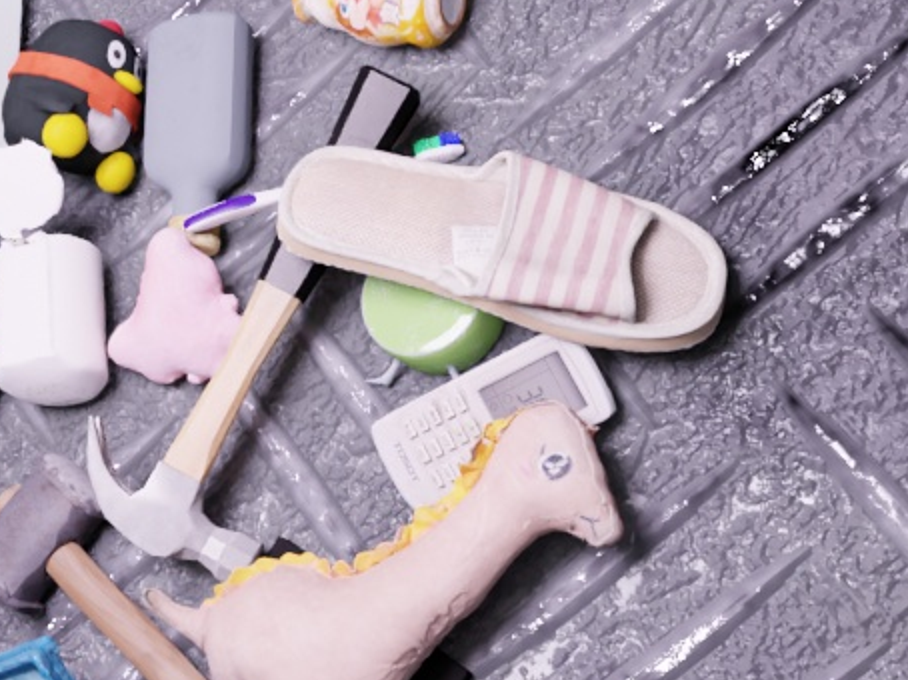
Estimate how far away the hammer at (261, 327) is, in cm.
113.4
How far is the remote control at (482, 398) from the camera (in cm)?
106.6
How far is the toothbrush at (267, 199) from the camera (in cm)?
117.0
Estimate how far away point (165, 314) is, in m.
1.161
